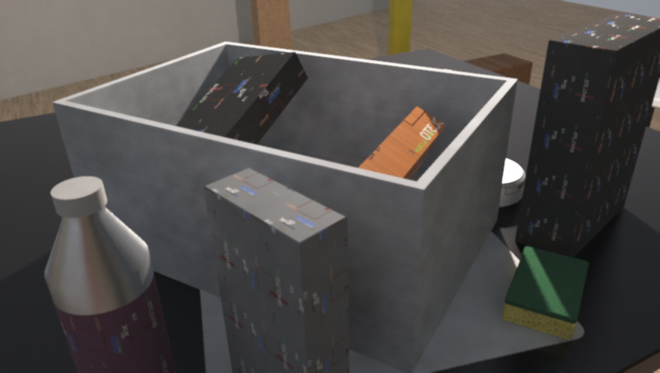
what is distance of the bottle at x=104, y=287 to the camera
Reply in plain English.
The depth is 33.6 centimetres.
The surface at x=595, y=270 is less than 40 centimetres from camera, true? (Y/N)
N
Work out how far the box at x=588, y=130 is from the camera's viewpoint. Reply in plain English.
It's roughly 49.1 centimetres from the lens.
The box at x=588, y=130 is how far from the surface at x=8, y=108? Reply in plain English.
~334.2 centimetres
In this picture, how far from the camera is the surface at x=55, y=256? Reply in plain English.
Its depth is about 33.9 centimetres.
